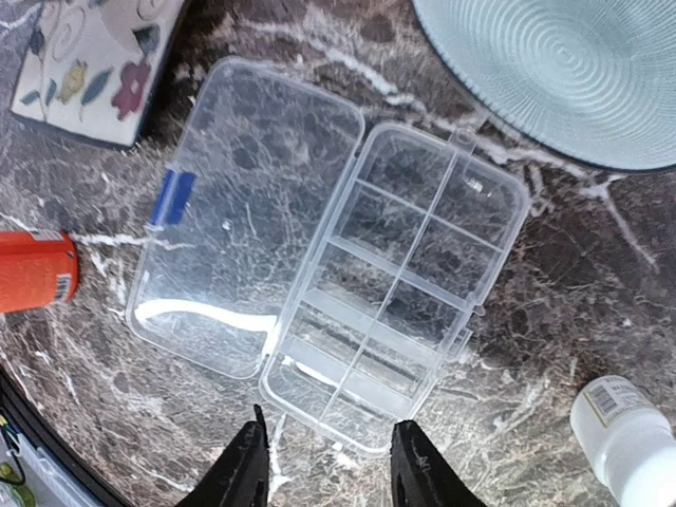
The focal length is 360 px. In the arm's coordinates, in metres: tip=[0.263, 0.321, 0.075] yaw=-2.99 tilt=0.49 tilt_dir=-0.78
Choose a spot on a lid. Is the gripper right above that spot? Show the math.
Lid: at (268, 145)
Spot straight below the gripper: (372, 364)
Offset right in the image ≈ -0.049 m
Offset up in the image ≈ 0.098 m
Image right, in the arm's axes = (cos(yaw), sin(yaw)) = (cos(-2.99), sin(-2.99)) = (-0.989, -0.151)
Image up, in the arm's axes = (-sin(yaw), cos(yaw)) = (0.151, -0.989)
Move = offset right × image right + offset up × image up = -0.049 × (-0.989, -0.151) + 0.098 × (0.151, -0.989) = (0.063, -0.090) m
Goal = tip + move = (0.263, 0.321) + (0.063, -0.090) = (0.326, 0.231) m
Distance to move = √(0.063² + (-0.090)²) = 0.110 m
Lined up (within 0.02 m)? 0.110 ≥ 0.02, so no
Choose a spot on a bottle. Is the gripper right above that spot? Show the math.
Bottle: at (38, 261)
Spot straight below the gripper: (372, 364)
Offset right in the image ≈ -0.203 m
Offset up in the image ≈ 0.043 m
Image right, in the arm's axes = (cos(yaw), sin(yaw)) = (cos(-2.99), sin(-2.99)) = (-0.989, -0.151)
Image up, in the arm's axes = (-sin(yaw), cos(yaw)) = (0.151, -0.989)
Move = offset right × image right + offset up × image up = -0.203 × (-0.989, -0.151) + 0.043 × (0.151, -0.989) = (0.207, -0.012) m
Goal = tip + move = (0.263, 0.321) + (0.207, -0.012) = (0.470, 0.309) m
Distance to move = √(0.207² + (-0.012)²) = 0.207 m
Lined up (within 0.02 m)? 0.207 ≥ 0.02, so no
